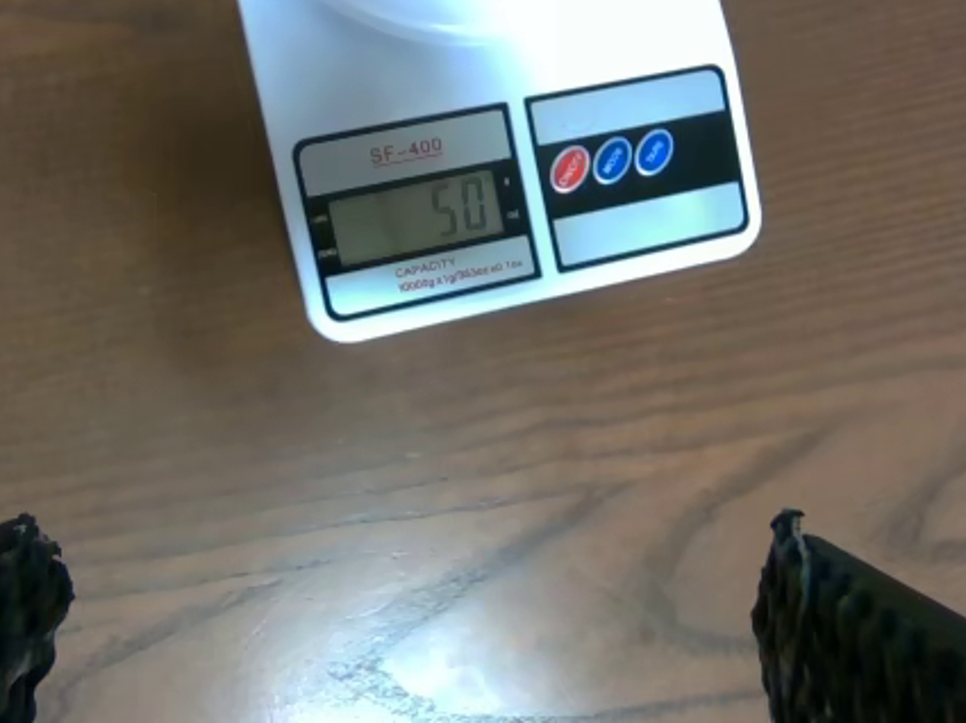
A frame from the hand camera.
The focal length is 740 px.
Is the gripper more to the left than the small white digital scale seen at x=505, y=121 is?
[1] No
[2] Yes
[2]
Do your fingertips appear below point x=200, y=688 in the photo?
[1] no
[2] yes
[1]
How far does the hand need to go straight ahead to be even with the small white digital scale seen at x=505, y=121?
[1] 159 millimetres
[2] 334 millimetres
[1]
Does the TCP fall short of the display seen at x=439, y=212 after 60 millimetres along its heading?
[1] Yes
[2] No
[1]
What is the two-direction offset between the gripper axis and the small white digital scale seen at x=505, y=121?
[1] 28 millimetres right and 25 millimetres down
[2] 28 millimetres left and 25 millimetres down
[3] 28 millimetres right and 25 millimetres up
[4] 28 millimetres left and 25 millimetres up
[3]
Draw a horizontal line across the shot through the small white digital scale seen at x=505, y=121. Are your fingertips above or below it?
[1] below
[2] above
[1]
